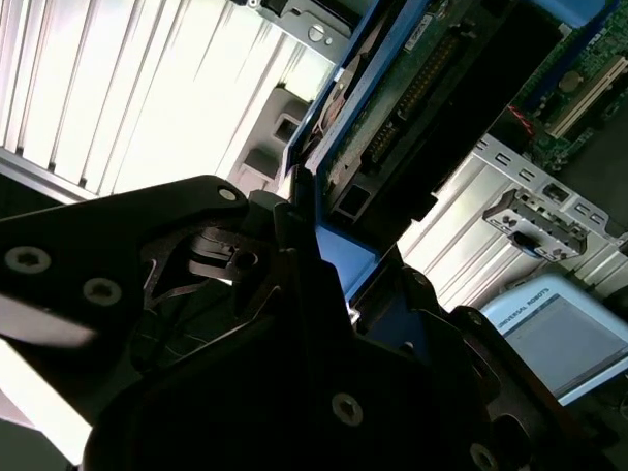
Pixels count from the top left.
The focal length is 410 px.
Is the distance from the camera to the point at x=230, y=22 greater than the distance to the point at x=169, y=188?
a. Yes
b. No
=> a
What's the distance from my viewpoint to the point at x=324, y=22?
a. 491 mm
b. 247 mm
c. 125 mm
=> b
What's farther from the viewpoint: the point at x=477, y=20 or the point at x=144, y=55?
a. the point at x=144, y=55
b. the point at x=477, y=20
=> a
